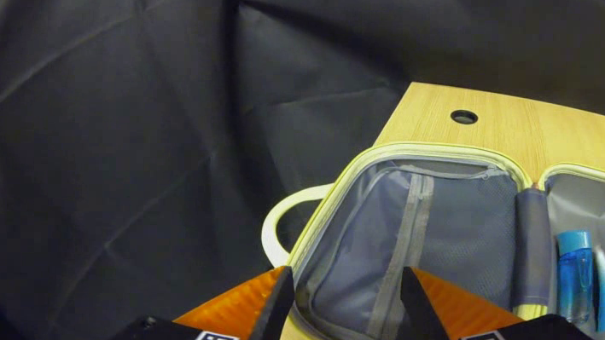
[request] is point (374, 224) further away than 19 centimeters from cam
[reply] Yes
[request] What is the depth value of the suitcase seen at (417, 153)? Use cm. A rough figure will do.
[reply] 34 centimeters
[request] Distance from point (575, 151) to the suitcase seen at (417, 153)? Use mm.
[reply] 374 millimeters
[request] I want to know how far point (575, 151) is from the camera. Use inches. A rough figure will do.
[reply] 13 inches
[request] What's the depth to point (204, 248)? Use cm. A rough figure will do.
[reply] 66 centimeters
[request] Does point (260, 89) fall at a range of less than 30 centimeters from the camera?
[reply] No
